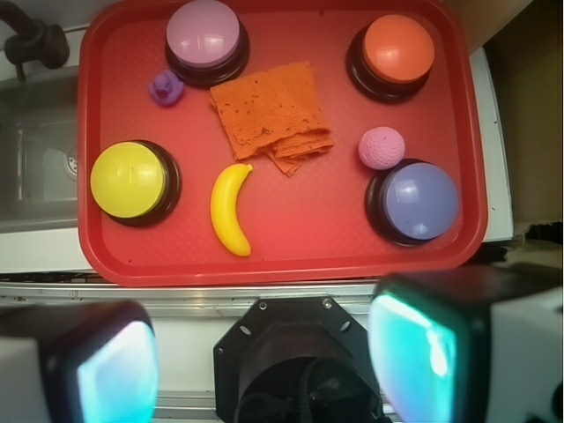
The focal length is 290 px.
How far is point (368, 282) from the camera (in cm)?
27.9
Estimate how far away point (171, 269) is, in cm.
27.8
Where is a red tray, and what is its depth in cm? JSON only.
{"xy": [291, 252], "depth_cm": 28.4}
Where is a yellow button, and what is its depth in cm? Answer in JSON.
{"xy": [129, 179], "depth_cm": 25.3}
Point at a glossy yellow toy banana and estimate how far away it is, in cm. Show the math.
Pixel: (230, 209)
Edge pixels: (229, 250), (231, 164)
Apparent size = √((231 - 229)² + (250 - 164)²) = 86 px
True size ≈ 8.0 cm
Distance from the camera = focal length · true size / apparent size = 290 · 8.0 / 86 = 27.0 cm
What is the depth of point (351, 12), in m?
0.298
